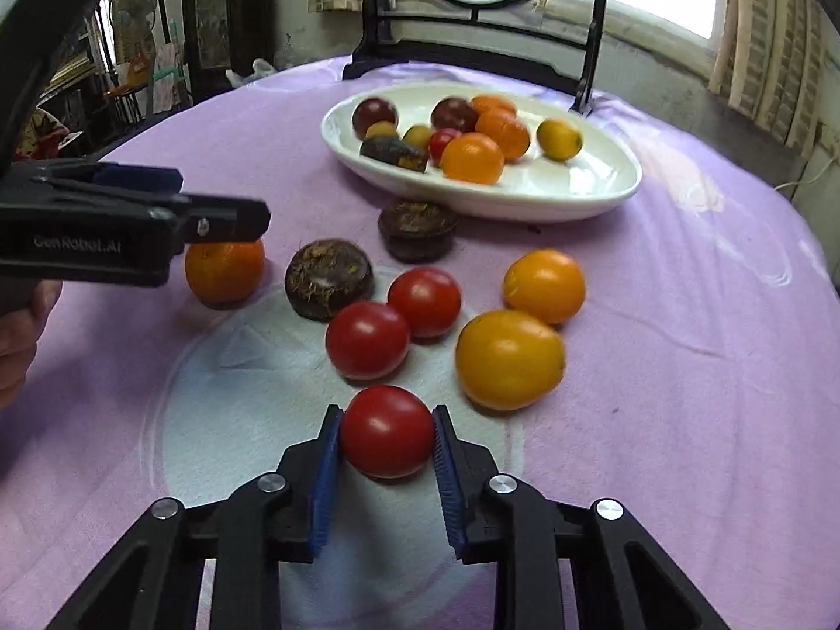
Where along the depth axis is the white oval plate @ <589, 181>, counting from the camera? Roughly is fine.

It's 24 cm away.

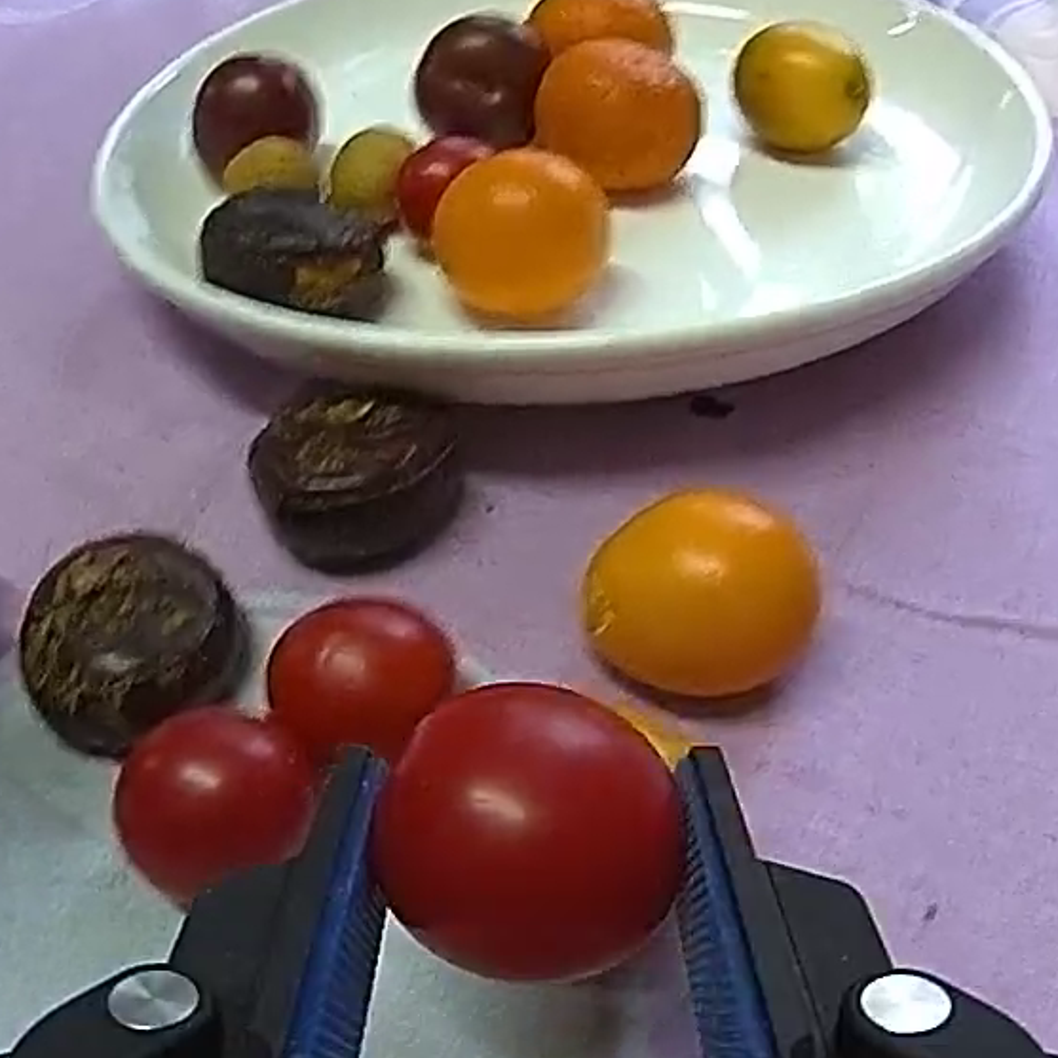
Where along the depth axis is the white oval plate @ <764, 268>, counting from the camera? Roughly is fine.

It's 28 cm away.

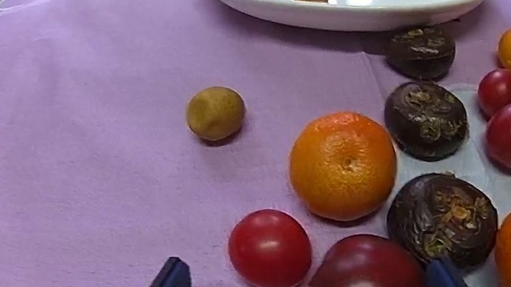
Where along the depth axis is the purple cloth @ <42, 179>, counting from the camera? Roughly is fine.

It's 17 cm away.

